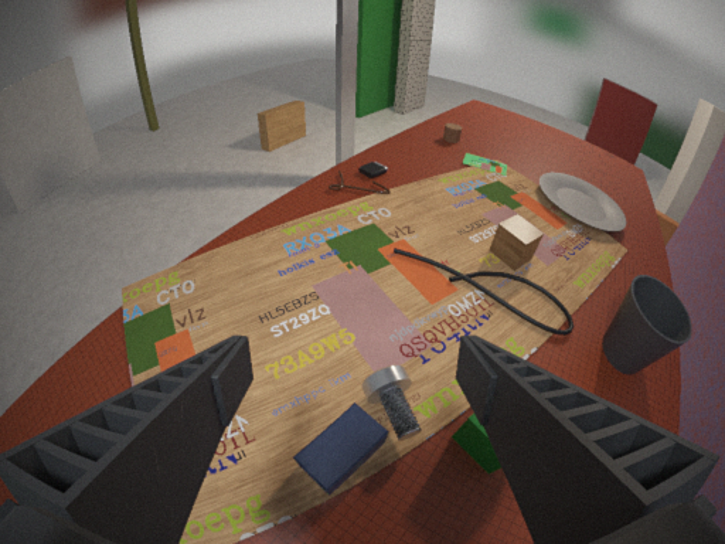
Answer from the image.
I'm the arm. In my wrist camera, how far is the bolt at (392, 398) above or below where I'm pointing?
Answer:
Down: 8.8cm
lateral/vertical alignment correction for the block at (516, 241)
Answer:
Right: 18.8cm and up: 1.4cm
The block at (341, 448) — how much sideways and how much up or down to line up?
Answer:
Left: 0.9cm and down: 10.5cm
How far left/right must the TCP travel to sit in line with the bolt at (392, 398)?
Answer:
Right: 2.8cm
